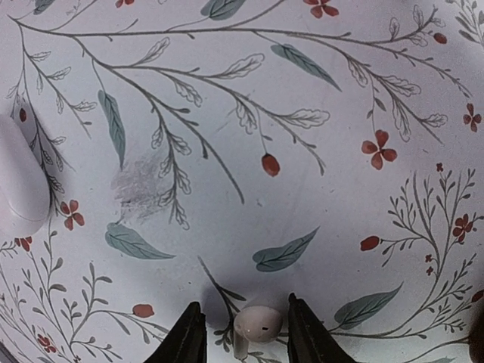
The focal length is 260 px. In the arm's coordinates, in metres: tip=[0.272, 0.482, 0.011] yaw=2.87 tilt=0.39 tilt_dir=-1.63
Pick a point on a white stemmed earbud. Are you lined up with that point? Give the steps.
White stemmed earbud: at (258, 324)
Spot straight below the gripper: (246, 311)
Error right in the picture ≈ 0.005 m
Error up in the picture ≈ -0.003 m
Picture right, in the arm's axes = (cos(yaw), sin(yaw)) = (cos(2.87), sin(2.87)) = (-0.963, 0.268)
Picture up, in the arm's axes = (-sin(yaw), cos(yaw)) = (-0.268, -0.963)
Move = error right × picture right + error up × picture up = 0.005 × (-0.963, 0.268) + (-0.003) × (-0.268, -0.963) = (-0.004, 0.004) m
Target = tip + move = (0.272, 0.482) + (-0.004, 0.004) = (0.268, 0.486) m
Distance to move = √((-0.004)² + 0.004²) = 0.006 m
Lined up (within 0.02 m)? 0.006 < 0.02, so yes
